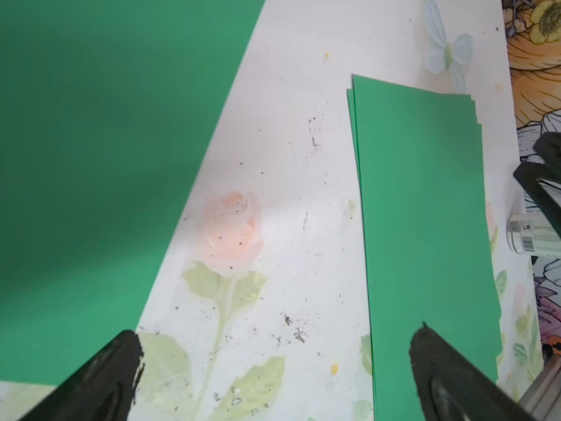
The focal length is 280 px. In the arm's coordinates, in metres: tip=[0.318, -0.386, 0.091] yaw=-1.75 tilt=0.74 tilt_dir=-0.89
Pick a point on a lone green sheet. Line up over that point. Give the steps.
Lone green sheet: at (59, 139)
Where the gripper would land: (209, 288)
Offset right in the picture ~ -0.072 m
Offset up in the picture ~ 0.074 m
Picture right, in the arm's axes = (cos(yaw), sin(yaw)) = (cos(-1.75), sin(-1.75)) = (-0.178, -0.984)
Picture up, in the arm's axes = (-sin(yaw), cos(yaw)) = (0.984, -0.178)
Move = offset right * picture right + offset up * picture up = -0.072 * (-0.178, -0.984) + 0.074 * (0.984, -0.178) = (0.086, 0.058) m
Goal = tip + move = (0.318, -0.386) + (0.086, 0.058) = (0.404, -0.328) m
Distance to move = sqrt(0.086**2 + 0.058**2) = 0.104 m
Lined up before moving (within 0.02 m)? 0.104 >= 0.02, so no
